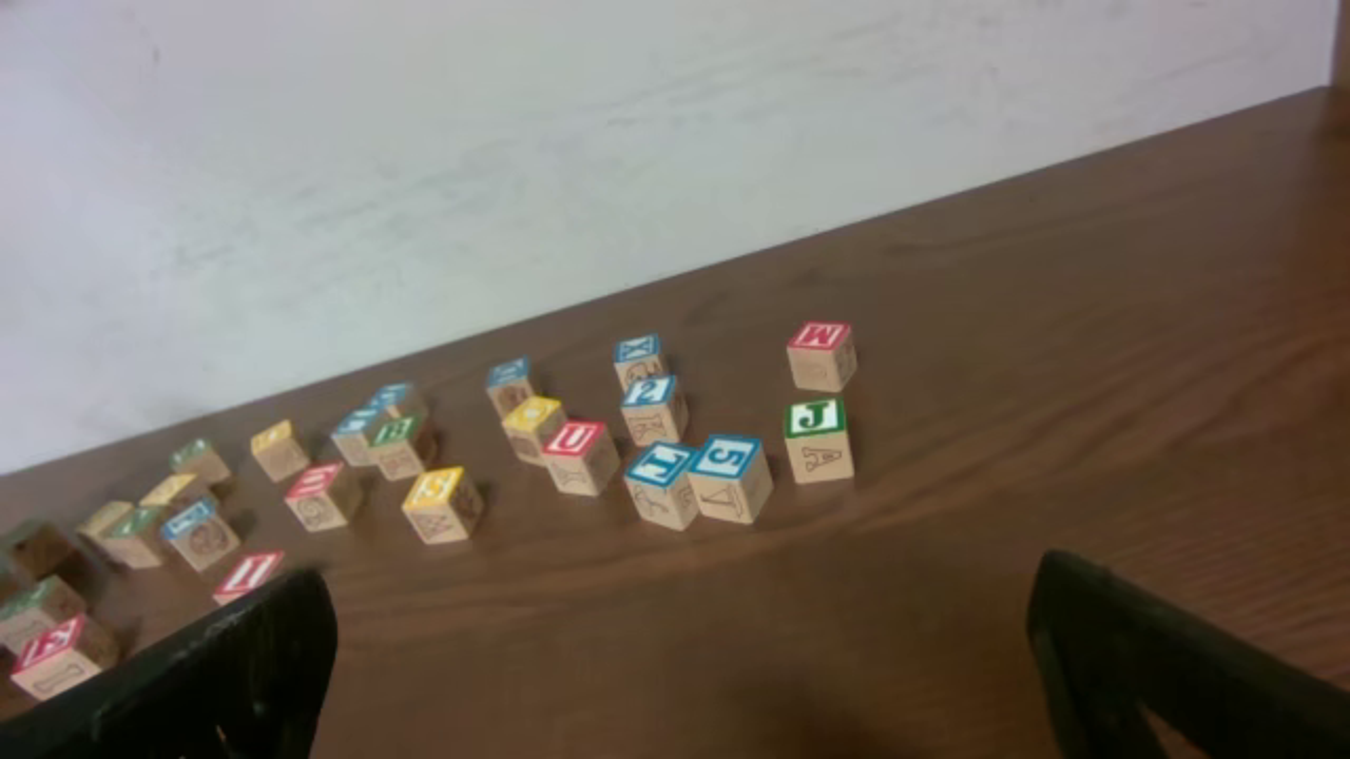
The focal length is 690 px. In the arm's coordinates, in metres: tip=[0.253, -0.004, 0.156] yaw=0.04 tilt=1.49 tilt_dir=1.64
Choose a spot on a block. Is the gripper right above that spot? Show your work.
Block: pixel (823, 359)
Spot straight below the gripper: below the image
Error right in the image ≈ 0.052 m
Error up in the image ≈ 0.287 m
Image right, in the arm's axes = (cos(yaw), sin(yaw)) = (cos(0.04), sin(0.04)) = (0.999, 0.040)
Image up, in the arm's axes = (-sin(yaw), cos(yaw)) = (-0.040, 0.999)
Move = error right × image right + error up × image up = 0.052 × (0.999, 0.040) + 0.287 × (-0.040, 0.999) = (0.040, 0.289) m
Goal = tip + move = (0.253, -0.004) + (0.040, 0.289) = (0.293, 0.285) m
Length of the move = √(0.040² + 0.289²) = 0.292 m
Lined up (within 0.02 m)? 0.292 ≥ 0.02, so no
